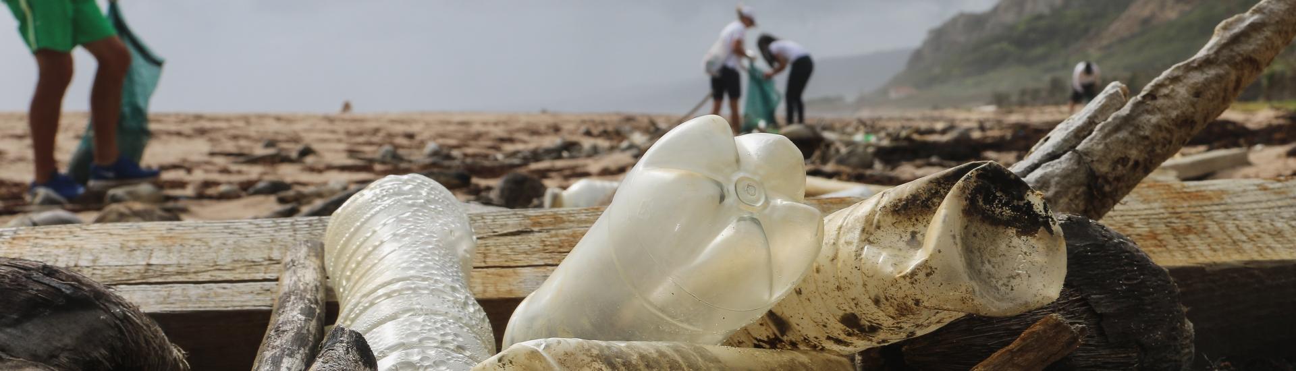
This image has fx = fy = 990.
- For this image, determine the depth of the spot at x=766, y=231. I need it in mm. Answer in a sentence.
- From the viewpoint of this photo, the spot at x=766, y=231 is 441 millimetres away.
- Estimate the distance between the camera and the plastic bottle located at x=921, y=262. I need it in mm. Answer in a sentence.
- Along the camera's viewing axis, the plastic bottle located at x=921, y=262 is 396 millimetres out.
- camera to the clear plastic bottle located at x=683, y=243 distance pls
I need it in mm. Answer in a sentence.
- Seen from the camera, the clear plastic bottle located at x=683, y=243 lies at a depth of 437 millimetres.
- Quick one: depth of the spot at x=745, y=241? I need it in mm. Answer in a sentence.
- The camera sees the spot at x=745, y=241 at a depth of 434 millimetres.
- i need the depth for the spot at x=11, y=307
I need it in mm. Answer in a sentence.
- The spot at x=11, y=307 has a depth from the camera of 444 millimetres.
